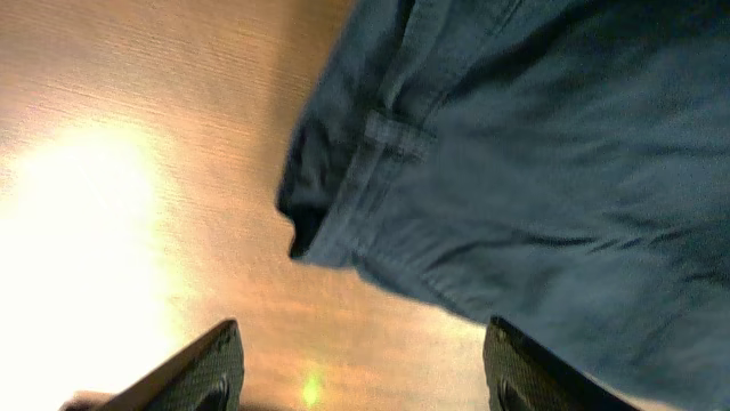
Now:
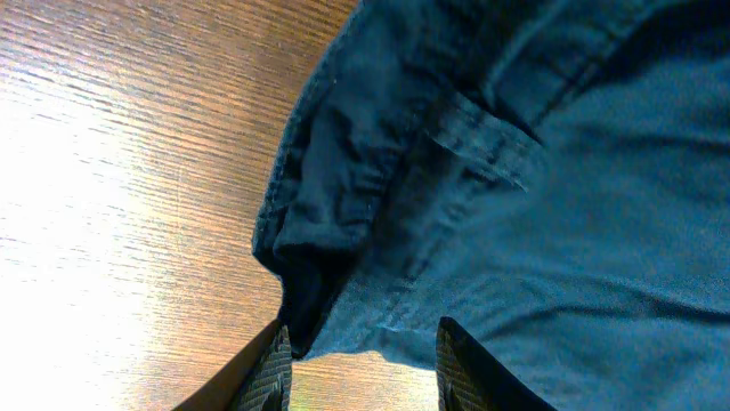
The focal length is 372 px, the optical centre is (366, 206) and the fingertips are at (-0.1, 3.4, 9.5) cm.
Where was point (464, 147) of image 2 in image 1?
[380, 137]
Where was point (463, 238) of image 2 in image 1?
[397, 192]
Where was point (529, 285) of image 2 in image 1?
[449, 227]
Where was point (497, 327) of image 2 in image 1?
[437, 259]
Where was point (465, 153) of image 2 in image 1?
[382, 140]
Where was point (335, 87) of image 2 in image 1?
[317, 110]
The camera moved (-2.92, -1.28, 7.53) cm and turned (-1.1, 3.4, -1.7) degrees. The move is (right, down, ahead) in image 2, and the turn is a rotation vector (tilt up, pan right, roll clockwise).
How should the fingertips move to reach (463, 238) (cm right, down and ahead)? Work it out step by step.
Same point in image 1: (397, 192)
Lens distortion: small
With the camera's turn undone = (397, 192) rotated by (1.1, -3.4, 1.7) degrees = (375, 185)
Shift in x = 375 - 463 = -88 px
Pixels from centre = 375 - 366 = 9 px
Depth = (focal length * move right - pixels from centre * move ahead) / shift = (372 * (-2.92) - 9 * 7.53) / (-88) = (-1086.24 - 67.77) / (-88) = -1154.01 / (-88) = 13.1 cm
Right of the camera = (x - centre x) * depth / focal length = (463 - 366) * 13.1 / 372 = 3.4 cm
Down from the camera = (y - centre y) * depth / focal length = (238 - 206) * 13.1 / 372 = 1.1 cm
Offset = (right, down, depth) - fingertips = (3.4, 1.1, 13.1) - (-0.1, 3.4, 9.5) = (3.5, -2.3, 3.6) cm
Is that point where the fingertips would close? no
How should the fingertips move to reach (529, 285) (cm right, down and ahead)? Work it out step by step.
Same point in image 1: (449, 227)
Lens distortion: small
With the camera's turn undone = (449, 227) rotated by (1.1, -3.4, 1.7) degrees = (425, 222)
Shift in x = 425 - 529 = -104 px
Pixels from centre = 425 - 366 = 59 px
Depth = (focal length * move right - pixels from centre * move ahead) / shift = (372 * (-2.92) - 59 * 7.53) / (-104) = (-1086.24 - 444.27) / (-104) = -1530.51 / (-104) = 14.7 cm
Right of the camera = (x - centre x) * depth / focal length = (529 - 366) * 14.7 / 372 = 6.4 cm
Down from the camera = (y - centre y) * depth / focal length = (285 - 206) * 14.7 / 372 = 3.1 cm
Offset = (right, down, depth) - fingertips = (6.4, 3.1, 14.7) - (-0.1, 3.4, 9.5) = (6.5, -0.3, 5.2) cm
Is that point where the fingertips would close? no
